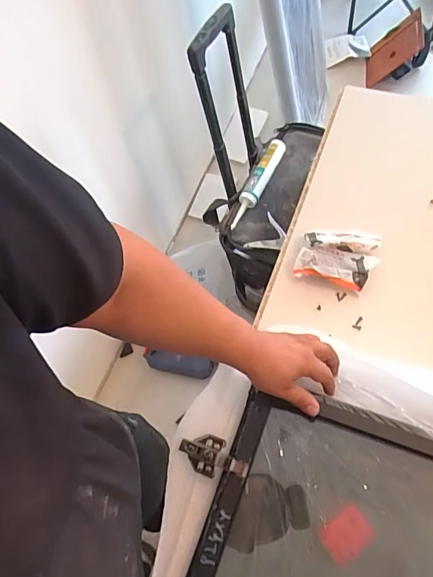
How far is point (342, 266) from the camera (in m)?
0.707
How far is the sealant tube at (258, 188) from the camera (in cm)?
119.4
